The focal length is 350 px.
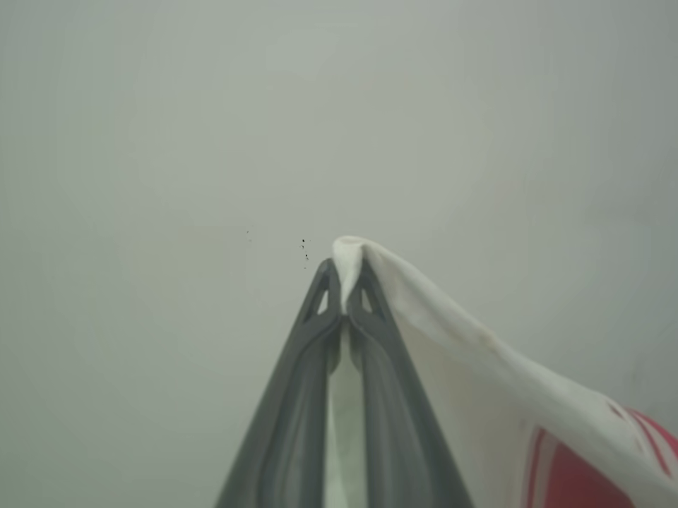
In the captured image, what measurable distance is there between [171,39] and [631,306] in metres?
1.003

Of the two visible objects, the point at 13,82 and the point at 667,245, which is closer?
the point at 13,82

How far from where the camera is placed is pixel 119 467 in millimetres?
508

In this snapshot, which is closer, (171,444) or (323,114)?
(171,444)

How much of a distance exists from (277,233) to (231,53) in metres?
0.324

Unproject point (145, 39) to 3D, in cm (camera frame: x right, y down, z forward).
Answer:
(-32.5, -35.9, 56.9)

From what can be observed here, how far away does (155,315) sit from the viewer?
535mm

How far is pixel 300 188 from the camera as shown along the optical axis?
1.923ft

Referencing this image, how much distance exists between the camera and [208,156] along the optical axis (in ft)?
1.862

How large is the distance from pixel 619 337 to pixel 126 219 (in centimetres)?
92.2

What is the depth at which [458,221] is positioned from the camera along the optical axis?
0.623 m

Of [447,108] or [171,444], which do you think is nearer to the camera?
[171,444]

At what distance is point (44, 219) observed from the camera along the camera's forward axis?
1.711 feet

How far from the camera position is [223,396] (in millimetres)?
538

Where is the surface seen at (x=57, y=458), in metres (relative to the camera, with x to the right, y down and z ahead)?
(-0.399, 0.292, 0.495)

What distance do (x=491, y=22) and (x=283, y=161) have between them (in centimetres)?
49.8

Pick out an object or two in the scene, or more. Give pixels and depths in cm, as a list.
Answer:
- plain pale wall [118,176]: 54.4 cm

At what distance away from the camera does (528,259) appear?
2.092ft
